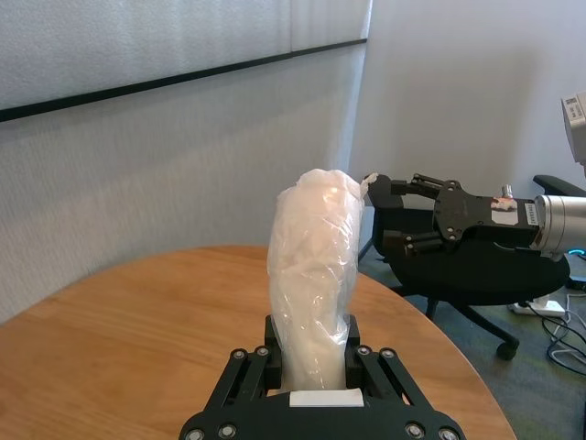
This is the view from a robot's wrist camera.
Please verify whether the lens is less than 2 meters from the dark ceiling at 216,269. I can't spot any dark ceiling.
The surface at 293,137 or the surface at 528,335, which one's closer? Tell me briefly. Closer: the surface at 293,137
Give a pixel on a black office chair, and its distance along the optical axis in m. 476,269, 0.94 meters
